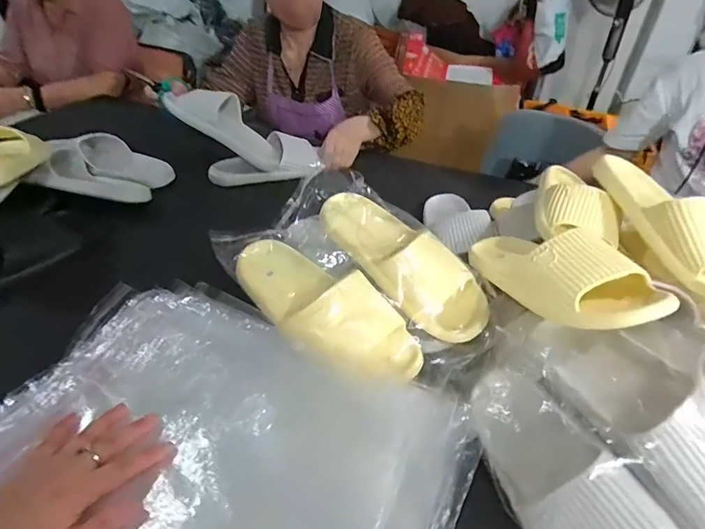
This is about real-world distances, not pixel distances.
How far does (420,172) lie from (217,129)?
48.3 cm

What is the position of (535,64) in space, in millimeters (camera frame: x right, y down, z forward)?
(976, -1065, 2399)

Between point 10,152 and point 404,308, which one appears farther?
point 10,152

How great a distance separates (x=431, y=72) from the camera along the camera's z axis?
247.7cm

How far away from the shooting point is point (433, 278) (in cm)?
54.4

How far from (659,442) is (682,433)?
20 mm

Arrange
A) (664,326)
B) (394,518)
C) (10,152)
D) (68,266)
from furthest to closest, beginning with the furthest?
(10,152)
(68,266)
(664,326)
(394,518)

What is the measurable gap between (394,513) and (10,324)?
0.606m

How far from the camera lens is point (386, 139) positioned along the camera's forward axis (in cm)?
102.4

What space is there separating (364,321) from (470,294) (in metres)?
0.140

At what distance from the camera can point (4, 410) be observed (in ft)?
1.516

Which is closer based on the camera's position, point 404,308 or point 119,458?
point 119,458

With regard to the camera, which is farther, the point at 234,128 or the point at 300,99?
the point at 300,99

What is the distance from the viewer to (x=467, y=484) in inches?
16.19

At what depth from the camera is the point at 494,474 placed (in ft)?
1.403

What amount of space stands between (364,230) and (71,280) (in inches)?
19.01

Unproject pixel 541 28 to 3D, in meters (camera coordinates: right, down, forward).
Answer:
(0.973, -1.214, 2.321)

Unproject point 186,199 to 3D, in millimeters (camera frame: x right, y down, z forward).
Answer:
(-329, -128, 896)

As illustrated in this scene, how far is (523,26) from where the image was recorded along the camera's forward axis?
2.440m

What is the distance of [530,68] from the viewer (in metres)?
2.468

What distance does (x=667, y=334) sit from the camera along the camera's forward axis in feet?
1.464

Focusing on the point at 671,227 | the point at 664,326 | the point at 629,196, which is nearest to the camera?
the point at 664,326

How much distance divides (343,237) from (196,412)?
0.879 ft
